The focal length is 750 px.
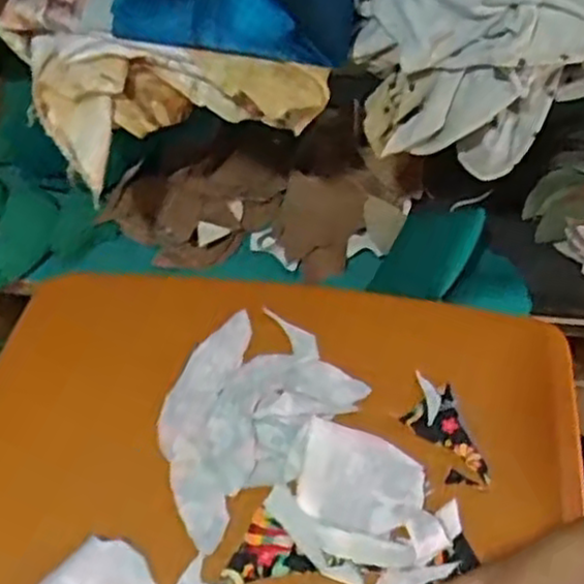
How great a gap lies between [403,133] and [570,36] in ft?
0.488

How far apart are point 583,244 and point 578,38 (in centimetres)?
27.6

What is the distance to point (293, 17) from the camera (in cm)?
54.5

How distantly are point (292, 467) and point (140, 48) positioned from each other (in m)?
0.333

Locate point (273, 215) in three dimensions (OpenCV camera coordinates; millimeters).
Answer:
(-18, -84, 821)

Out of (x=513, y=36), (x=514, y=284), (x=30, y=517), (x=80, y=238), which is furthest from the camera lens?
(x=30, y=517)

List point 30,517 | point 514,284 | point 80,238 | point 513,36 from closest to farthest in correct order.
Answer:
point 513,36 → point 514,284 → point 80,238 → point 30,517

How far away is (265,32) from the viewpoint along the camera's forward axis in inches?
21.67

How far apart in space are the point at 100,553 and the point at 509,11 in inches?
18.56

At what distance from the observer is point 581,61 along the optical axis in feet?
1.726

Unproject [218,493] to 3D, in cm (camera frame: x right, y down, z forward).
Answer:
(-5.1, 14.7, 57.1)

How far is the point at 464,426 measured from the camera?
574mm

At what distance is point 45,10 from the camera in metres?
0.575

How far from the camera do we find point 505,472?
1.811ft

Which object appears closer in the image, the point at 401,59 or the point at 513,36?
the point at 513,36

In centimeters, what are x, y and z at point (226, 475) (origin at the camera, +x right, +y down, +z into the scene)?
(-4.6, 13.5, 57.5)

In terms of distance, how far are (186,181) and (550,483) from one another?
0.495 meters

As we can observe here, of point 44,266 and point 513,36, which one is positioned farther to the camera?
point 44,266

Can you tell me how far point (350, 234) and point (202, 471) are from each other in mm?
316

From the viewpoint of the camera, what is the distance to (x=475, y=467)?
559 millimetres

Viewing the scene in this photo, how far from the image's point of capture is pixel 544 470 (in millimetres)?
548

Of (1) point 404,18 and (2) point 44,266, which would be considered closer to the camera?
(1) point 404,18

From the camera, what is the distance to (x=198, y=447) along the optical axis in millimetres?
586
